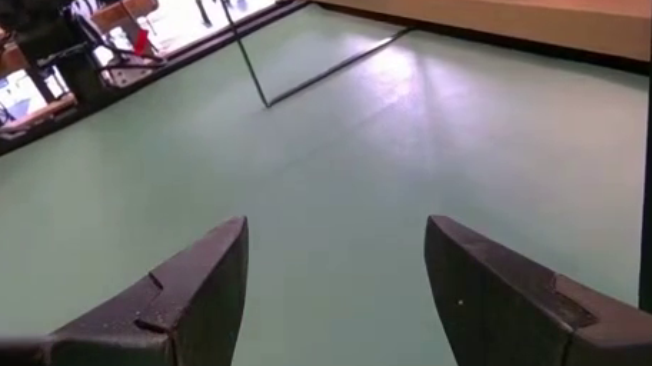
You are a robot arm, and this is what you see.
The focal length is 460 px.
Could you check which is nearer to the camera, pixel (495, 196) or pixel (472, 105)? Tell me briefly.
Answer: Closer: pixel (495, 196)
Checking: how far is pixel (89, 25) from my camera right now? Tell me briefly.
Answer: About 585mm from the camera.
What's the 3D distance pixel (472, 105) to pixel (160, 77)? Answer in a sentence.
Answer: My estimate is 500mm.
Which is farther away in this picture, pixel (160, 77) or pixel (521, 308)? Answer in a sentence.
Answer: Pixel (160, 77) is more distant.
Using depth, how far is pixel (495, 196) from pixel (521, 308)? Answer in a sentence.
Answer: It comes to 248mm.
